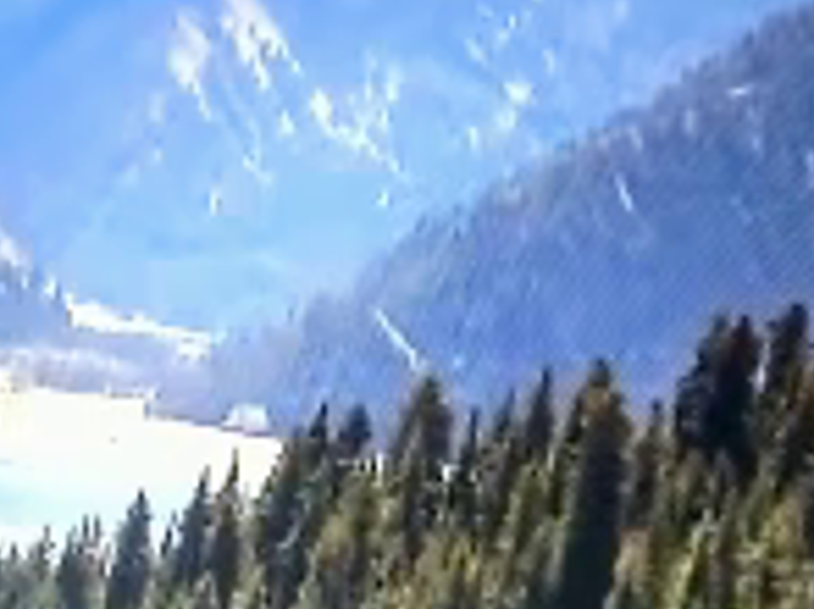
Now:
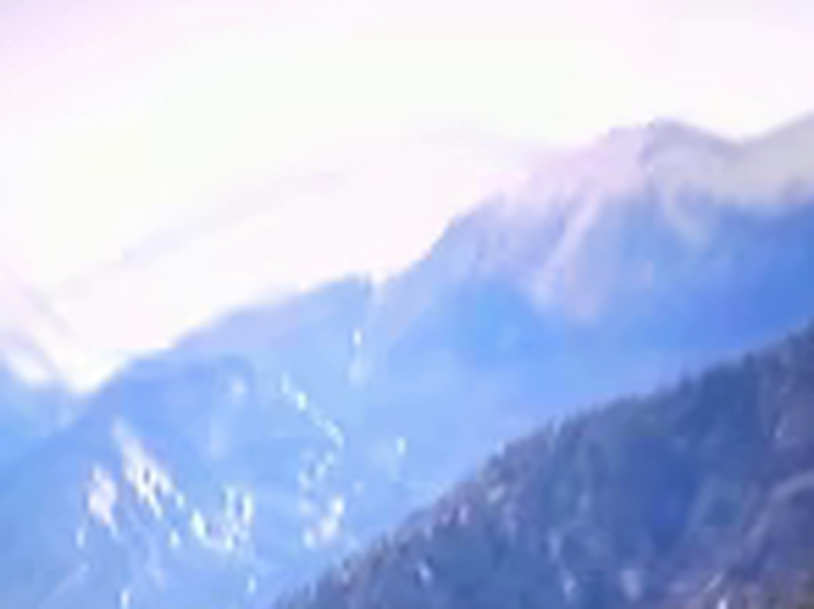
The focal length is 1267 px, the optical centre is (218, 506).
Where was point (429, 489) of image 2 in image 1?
[662, 48]
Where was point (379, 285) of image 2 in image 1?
out of view
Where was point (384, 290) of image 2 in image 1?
out of view
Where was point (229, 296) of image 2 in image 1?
out of view
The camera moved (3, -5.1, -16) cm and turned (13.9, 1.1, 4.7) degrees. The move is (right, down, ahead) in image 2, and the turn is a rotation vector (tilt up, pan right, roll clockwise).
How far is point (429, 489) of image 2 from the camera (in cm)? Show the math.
Match in image 1: (662, 48)
Lens distortion: small
With the camera's turn undone = (662, 48) rotated by (-13.9, -1.1, -4.7) degrees = (586, 344)
Parallax in x = 586 − 429 = 157 px
Pixels from centre = 586 − 218 = 368 px
Depth = (focal length × move right − pixels from centre × move ahead) ÷ parallax = (1267 × 3 − 368 × (-16)) ÷ 157 = (3801 − (-5888)) ÷ 157 = 9689 ÷ 157 = 61.7 cm
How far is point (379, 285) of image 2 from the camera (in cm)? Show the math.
Match in image 1: out of view, so can't triangulate
Depth by eye ≈ 65.2 cm
